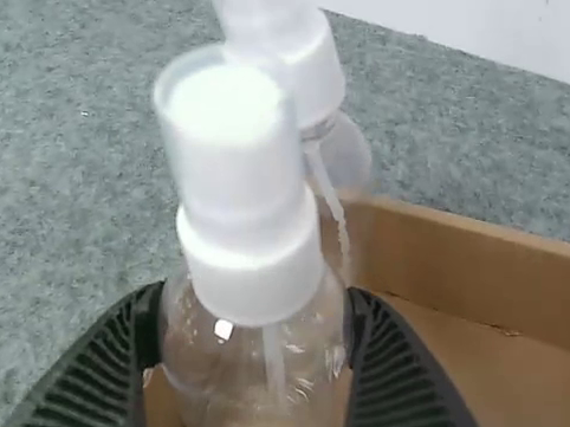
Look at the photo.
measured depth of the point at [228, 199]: 7.7 cm
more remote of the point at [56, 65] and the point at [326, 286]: the point at [56, 65]
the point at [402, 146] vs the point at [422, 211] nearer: the point at [422, 211]
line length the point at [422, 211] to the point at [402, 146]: 9.9 cm
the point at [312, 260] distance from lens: 9.5 cm
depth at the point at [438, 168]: 25.4 cm
